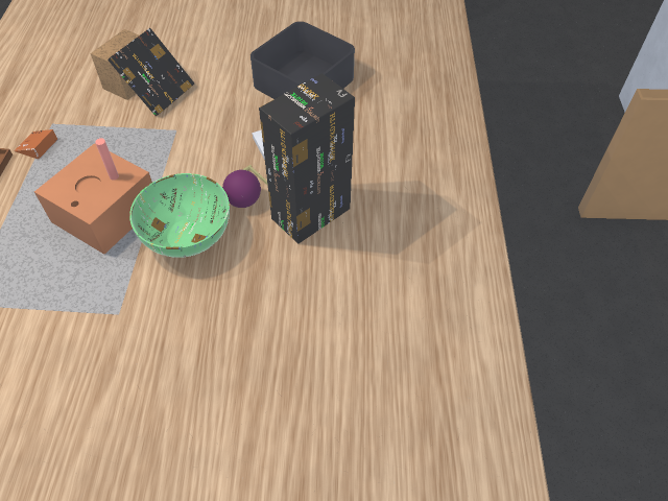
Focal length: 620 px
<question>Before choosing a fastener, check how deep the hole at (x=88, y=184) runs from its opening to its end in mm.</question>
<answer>5 mm</answer>
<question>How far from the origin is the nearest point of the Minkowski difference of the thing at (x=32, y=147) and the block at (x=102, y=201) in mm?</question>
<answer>115 mm</answer>
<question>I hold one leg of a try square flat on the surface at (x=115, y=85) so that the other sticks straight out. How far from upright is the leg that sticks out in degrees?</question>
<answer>90°</answer>
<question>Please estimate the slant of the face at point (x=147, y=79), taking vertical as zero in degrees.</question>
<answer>43°</answer>
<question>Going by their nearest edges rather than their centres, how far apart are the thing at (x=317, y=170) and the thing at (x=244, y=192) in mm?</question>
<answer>28 mm</answer>
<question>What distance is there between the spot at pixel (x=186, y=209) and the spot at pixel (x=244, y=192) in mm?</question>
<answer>95 mm</answer>
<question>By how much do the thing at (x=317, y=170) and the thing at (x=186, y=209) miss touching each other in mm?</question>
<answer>57 mm</answer>
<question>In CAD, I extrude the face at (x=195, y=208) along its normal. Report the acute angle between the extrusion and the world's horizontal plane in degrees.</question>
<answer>51°</answer>
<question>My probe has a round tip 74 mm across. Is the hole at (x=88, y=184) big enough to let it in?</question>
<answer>no</answer>
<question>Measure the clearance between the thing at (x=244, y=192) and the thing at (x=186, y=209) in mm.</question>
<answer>10 mm</answer>
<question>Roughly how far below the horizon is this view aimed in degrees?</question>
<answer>53°</answer>
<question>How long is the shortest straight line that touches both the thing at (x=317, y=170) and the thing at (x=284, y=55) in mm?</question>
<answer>165 mm</answer>
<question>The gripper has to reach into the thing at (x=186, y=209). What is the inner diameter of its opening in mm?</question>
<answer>131 mm</answer>
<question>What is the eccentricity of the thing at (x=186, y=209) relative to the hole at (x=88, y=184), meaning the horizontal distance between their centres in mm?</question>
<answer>137 mm</answer>
